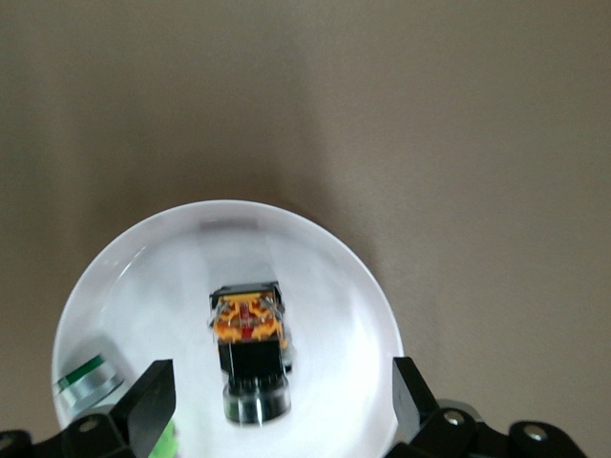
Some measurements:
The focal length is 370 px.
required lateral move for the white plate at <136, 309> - left
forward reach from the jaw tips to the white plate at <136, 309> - 4 centimetres
